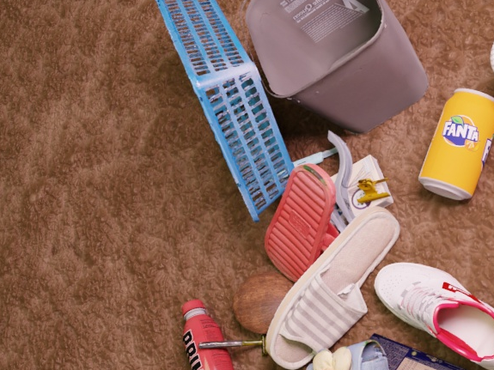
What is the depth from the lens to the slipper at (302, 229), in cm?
114.8
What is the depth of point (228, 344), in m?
1.198
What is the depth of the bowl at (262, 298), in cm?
121.8
